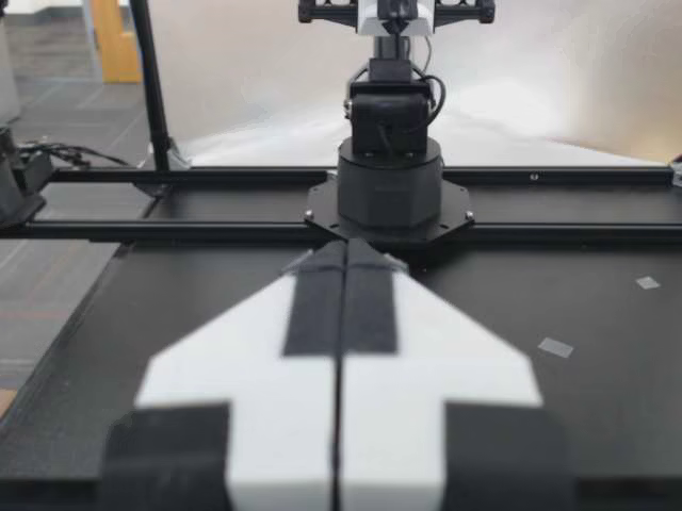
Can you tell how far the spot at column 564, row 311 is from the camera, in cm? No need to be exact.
~66 cm
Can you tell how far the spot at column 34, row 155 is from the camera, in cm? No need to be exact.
~95 cm
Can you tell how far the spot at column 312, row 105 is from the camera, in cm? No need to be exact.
~106 cm
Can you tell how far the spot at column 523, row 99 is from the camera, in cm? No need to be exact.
~103 cm
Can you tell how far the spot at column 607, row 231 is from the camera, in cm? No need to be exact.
~76 cm
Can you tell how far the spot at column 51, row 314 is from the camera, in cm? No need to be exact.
~225 cm
